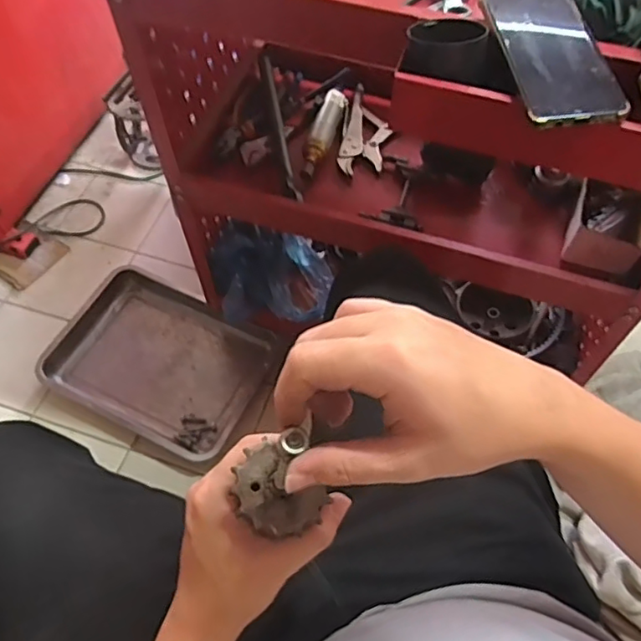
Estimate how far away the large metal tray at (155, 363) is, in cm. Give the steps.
Edge pixels: (72, 319), (246, 410)
Physical span ≈ 38.1 cm
Span in the image = √((246 − 72)² + (410 − 319)²) = 196 px
Focal length ≈ 580 px
Distance = focal length × physical span / span in the image = 580 × 38.1 / 196 = 112.7 cm
